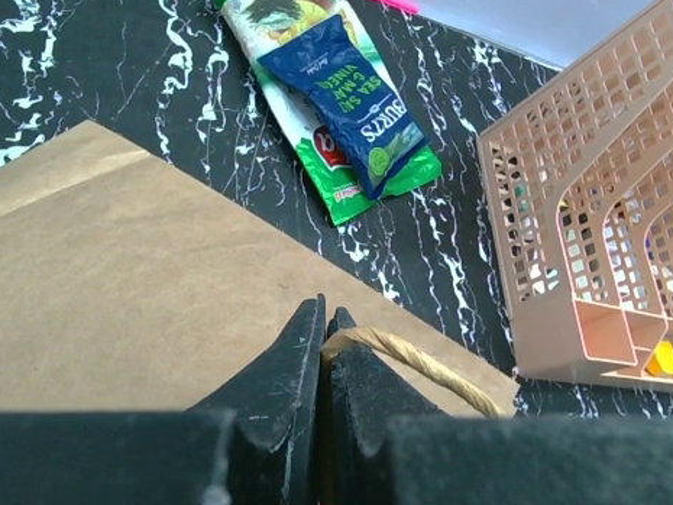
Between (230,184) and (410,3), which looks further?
(410,3)

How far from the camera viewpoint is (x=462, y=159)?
718mm

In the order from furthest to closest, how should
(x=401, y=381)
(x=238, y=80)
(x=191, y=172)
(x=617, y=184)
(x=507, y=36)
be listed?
(x=507, y=36) > (x=617, y=184) > (x=238, y=80) > (x=191, y=172) > (x=401, y=381)

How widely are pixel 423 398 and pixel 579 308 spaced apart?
0.56 metres

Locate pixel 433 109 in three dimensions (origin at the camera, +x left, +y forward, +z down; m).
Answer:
(-0.125, 0.730, -0.185)

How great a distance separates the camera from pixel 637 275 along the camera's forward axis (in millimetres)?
705

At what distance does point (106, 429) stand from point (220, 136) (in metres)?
0.53

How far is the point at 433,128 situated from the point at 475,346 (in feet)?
0.92

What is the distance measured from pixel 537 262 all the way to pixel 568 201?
0.12m

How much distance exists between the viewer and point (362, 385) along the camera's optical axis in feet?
0.30

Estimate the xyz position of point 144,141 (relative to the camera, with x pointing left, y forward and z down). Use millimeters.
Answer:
(169, 494, -98)

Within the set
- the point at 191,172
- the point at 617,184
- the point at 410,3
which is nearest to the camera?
the point at 191,172

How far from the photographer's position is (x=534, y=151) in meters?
0.66

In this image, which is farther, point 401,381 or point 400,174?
point 400,174

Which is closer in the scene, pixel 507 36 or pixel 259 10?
pixel 259 10

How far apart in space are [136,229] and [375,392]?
250 mm

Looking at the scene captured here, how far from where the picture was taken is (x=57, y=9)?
1.638ft

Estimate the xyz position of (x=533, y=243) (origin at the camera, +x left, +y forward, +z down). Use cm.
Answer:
(-22.2, 63.9, -1.0)

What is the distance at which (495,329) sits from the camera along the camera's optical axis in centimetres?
63.2

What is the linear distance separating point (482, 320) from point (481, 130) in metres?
0.28

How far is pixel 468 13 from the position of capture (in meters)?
0.84

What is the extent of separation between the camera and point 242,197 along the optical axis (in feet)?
1.72

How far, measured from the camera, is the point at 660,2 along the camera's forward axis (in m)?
0.55
